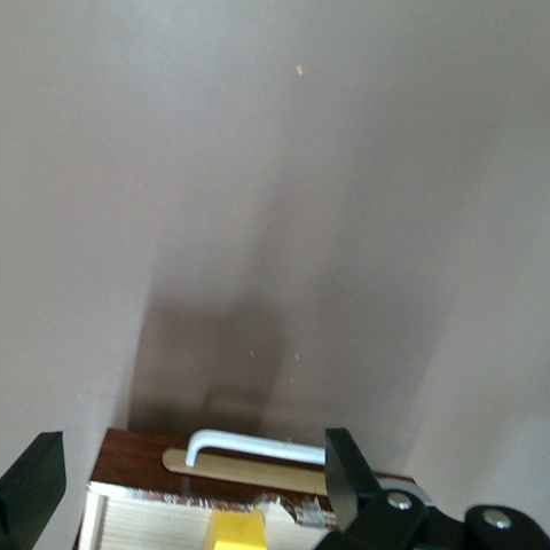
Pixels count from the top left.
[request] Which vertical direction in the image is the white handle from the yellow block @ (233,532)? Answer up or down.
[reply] Up
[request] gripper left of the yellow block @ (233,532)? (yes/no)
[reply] Yes
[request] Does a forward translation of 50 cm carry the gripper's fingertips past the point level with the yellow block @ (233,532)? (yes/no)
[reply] Yes
